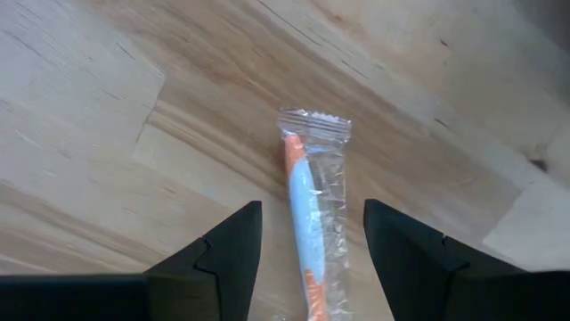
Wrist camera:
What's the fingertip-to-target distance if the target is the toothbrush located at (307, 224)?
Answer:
About 2.2cm.
